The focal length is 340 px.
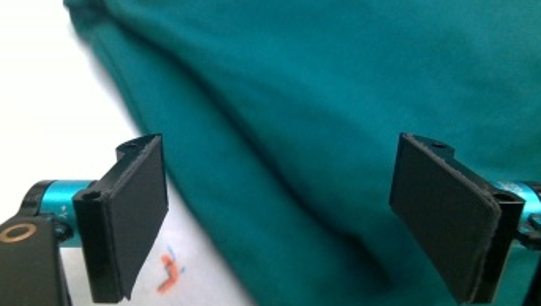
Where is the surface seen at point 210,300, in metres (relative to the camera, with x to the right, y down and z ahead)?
(-0.019, 0.046, 0.105)

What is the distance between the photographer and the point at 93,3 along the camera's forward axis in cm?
14.6

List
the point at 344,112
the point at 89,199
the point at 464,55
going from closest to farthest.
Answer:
the point at 89,199 < the point at 344,112 < the point at 464,55

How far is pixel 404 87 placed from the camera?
0.153 m

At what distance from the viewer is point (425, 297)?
9.2 centimetres

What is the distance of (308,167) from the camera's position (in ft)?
0.402

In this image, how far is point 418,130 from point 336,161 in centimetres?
3.8

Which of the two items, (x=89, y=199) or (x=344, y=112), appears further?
(x=344, y=112)

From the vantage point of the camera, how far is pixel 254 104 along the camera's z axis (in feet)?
0.382

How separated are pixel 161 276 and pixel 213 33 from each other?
9.9 centimetres

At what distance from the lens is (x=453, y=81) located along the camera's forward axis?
0.159 meters

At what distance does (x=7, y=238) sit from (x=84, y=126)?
0.262 feet

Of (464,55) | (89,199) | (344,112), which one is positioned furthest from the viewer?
(464,55)

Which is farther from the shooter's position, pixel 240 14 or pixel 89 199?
pixel 240 14

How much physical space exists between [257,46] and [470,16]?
11.7 centimetres

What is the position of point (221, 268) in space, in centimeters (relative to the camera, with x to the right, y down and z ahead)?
(-1.6, 3.8, 11.0)

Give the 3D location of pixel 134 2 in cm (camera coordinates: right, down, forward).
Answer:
(-6.2, -6.8, 15.1)

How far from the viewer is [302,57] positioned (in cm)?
14.4

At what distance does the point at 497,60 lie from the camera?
6.61 inches

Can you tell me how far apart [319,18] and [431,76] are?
5.8 centimetres

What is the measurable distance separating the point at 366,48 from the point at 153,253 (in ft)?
0.409

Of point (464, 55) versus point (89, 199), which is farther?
point (464, 55)

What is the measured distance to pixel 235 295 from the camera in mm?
107
